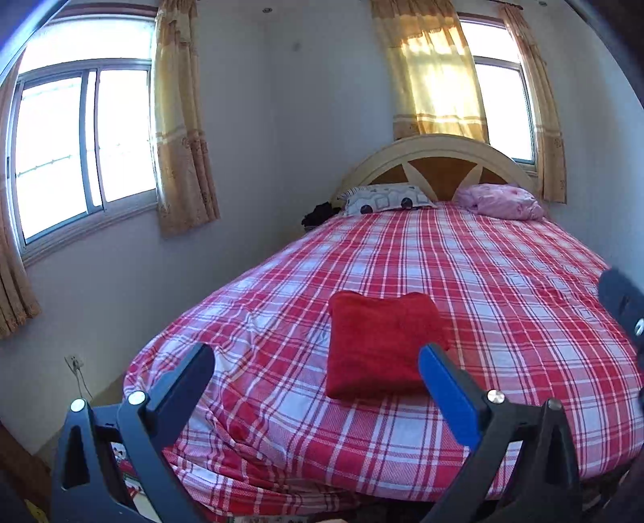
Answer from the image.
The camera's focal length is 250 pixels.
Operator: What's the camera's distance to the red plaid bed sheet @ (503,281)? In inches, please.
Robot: 21.6 inches
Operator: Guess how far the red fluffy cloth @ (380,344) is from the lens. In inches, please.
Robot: 13.9 inches
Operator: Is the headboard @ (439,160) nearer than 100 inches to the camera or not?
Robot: yes
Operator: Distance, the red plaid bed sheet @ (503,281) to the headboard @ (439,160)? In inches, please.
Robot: 55.8 inches
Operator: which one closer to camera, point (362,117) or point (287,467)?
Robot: point (287,467)
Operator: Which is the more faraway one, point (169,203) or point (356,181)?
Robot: point (356,181)
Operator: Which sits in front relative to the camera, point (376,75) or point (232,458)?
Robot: point (232,458)
